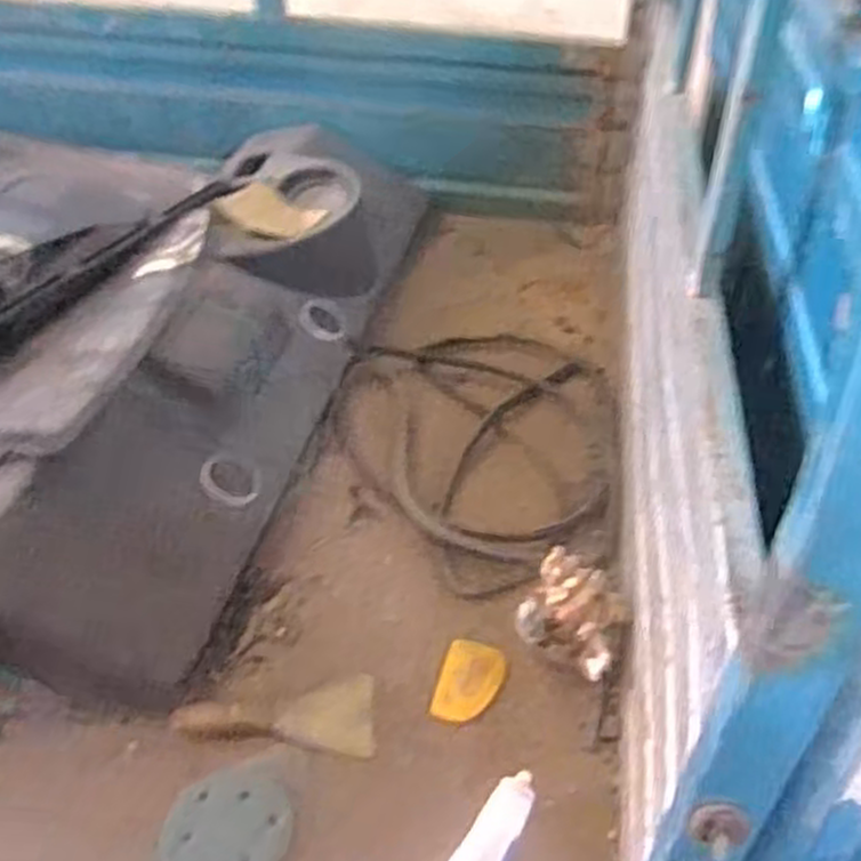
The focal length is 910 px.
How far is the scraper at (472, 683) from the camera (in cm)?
98.1
